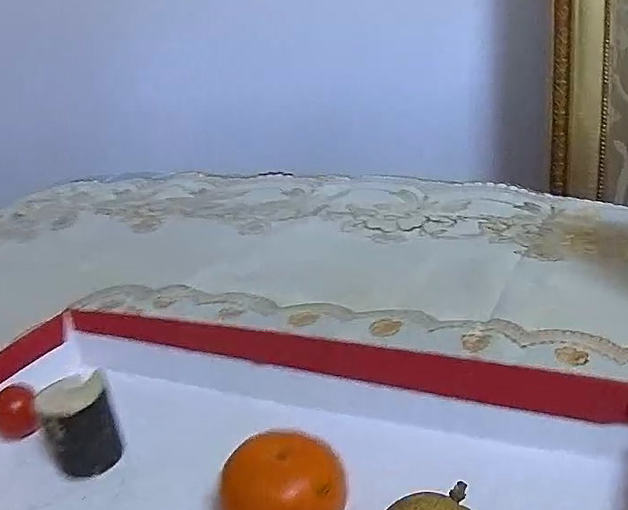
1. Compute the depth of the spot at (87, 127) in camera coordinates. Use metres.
It's roughly 1.139 m from the lens.
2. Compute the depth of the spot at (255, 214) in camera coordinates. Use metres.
It's roughly 0.612 m from the lens.
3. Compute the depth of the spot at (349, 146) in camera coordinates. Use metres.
It's roughly 1.016 m from the lens.
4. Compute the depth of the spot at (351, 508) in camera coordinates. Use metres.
It's roughly 0.235 m from the lens.
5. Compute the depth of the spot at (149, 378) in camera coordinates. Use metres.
It's roughly 0.346 m from the lens.
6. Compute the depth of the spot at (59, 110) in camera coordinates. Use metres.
It's roughly 1.146 m from the lens.
